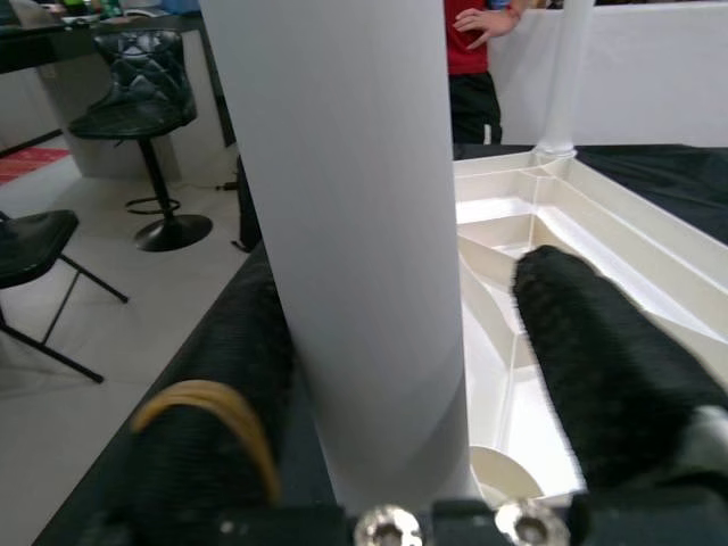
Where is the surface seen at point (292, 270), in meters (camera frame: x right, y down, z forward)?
(-0.012, 0.000, 0.072)

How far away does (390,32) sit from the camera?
0.188ft

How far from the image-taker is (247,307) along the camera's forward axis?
78 mm

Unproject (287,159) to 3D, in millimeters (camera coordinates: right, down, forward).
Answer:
(-11, -15, 63)

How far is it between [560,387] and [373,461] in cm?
3.9

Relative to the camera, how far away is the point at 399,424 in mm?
84

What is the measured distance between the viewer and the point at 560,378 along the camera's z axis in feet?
0.241

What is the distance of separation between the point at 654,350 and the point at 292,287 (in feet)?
0.174

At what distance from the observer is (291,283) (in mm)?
74

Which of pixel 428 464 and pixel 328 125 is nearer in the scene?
pixel 328 125

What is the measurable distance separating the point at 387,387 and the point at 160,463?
0.120 feet

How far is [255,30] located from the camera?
2.22 inches

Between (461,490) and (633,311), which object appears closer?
(633,311)

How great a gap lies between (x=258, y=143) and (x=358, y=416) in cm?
5.0

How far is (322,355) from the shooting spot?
79 mm

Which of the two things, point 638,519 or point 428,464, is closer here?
point 638,519

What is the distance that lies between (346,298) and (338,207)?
0.049 ft

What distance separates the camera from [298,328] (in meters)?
0.078

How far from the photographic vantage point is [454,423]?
9.1cm

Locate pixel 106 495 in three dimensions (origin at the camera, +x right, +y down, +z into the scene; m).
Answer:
(-0.035, 0.031, 0.061)
